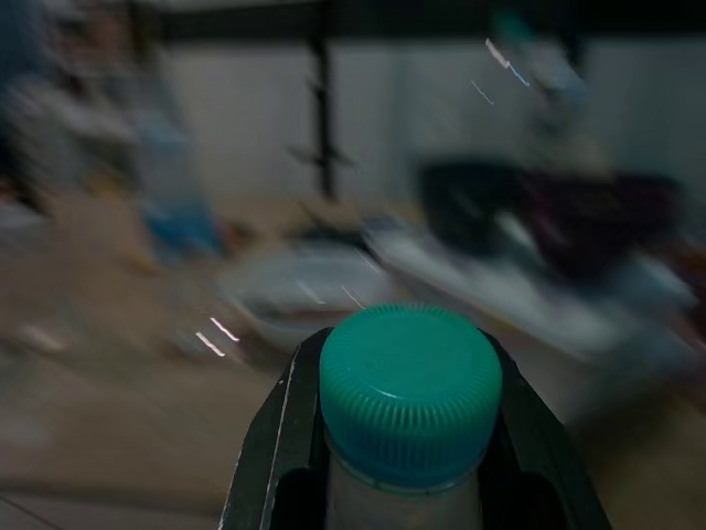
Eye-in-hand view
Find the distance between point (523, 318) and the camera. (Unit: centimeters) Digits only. 27.6
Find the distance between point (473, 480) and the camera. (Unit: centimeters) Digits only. 7.0
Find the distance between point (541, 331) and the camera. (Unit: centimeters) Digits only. 26.4
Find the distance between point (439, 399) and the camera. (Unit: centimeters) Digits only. 6.2
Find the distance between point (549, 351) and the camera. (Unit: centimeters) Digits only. 26.6
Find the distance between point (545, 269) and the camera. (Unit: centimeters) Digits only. 30.5
